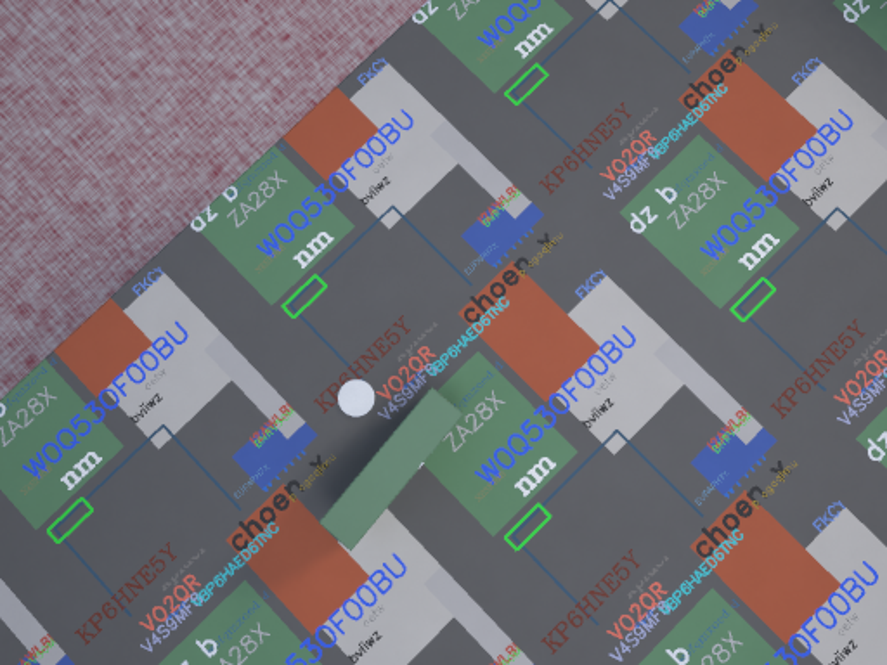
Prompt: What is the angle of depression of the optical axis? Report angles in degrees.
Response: 84

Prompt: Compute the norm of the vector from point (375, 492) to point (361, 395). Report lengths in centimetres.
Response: 8.3

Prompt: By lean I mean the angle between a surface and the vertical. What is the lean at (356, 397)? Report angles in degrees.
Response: 90

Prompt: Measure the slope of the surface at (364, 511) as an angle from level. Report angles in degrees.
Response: 0

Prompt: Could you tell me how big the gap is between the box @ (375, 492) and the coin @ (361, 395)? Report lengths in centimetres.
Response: 2.4

